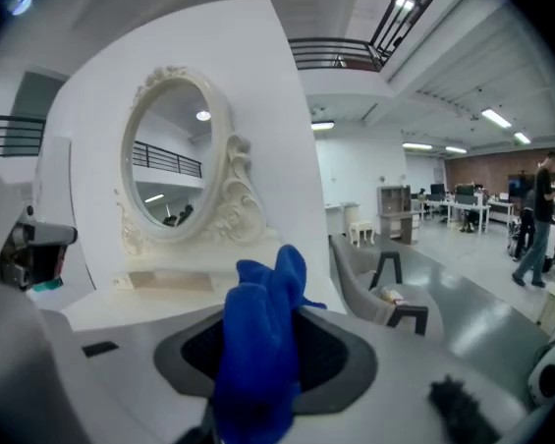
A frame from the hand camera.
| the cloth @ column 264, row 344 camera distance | 0.07 metres |
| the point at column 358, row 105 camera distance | 2.39 metres |
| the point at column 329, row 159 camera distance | 2.90 metres |
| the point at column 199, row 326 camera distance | 0.06 metres |
